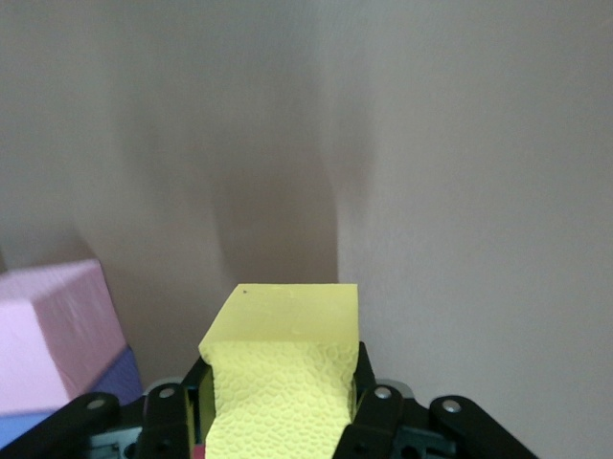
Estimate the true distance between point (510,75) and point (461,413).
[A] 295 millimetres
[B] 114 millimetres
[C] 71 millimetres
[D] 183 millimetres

D

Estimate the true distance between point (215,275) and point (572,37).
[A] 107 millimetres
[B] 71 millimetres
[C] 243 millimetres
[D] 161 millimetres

C

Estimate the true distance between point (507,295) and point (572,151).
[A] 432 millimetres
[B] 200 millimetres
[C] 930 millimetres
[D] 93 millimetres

D

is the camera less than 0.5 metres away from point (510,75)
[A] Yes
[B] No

A

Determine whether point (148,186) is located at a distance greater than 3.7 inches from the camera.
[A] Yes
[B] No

A

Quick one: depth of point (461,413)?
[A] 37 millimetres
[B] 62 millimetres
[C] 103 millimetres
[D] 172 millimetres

C

